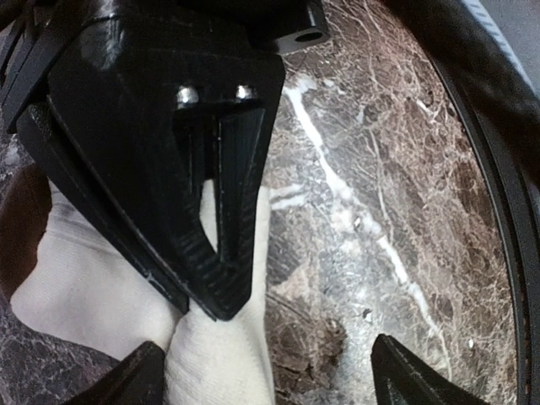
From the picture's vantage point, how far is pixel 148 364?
0.077m

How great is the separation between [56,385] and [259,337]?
0.100 m

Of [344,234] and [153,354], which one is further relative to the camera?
[344,234]

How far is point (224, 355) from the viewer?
3.00 inches

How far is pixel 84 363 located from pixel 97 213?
3.14 inches

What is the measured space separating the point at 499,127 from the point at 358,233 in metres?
0.137

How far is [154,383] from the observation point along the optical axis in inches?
3.10

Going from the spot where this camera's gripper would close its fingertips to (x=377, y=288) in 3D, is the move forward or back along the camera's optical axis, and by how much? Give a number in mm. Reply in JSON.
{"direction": "forward", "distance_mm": 23}

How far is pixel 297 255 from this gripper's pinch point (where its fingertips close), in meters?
0.042

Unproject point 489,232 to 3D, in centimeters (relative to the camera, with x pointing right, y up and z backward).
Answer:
(12.8, -1.6, -12.8)

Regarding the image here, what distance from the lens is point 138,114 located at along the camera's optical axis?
0.042m

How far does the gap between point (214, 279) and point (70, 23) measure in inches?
2.61

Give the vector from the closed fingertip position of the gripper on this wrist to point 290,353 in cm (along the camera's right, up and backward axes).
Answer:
(0.9, -0.7, -1.4)

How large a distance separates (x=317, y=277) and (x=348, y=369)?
0.044 meters

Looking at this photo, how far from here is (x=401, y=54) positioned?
0.471ft

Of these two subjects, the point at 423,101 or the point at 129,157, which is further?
the point at 423,101

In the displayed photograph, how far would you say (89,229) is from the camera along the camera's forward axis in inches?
3.90

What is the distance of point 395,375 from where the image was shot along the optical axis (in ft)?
0.229

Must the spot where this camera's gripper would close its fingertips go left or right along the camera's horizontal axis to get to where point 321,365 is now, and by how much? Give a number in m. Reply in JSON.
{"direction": "right", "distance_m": 0.022}

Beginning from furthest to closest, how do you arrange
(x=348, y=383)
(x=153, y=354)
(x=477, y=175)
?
(x=477, y=175) > (x=348, y=383) > (x=153, y=354)

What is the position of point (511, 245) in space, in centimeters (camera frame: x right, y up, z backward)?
(15.0, -2.5, -12.8)

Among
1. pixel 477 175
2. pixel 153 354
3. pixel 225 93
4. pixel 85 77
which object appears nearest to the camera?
pixel 85 77

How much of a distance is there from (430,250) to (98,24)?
0.146 m

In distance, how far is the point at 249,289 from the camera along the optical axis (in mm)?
88

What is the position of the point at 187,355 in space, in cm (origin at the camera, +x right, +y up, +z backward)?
(-2.3, -4.6, -7.8)

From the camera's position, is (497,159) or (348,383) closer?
(348,383)

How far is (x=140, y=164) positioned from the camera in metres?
0.047
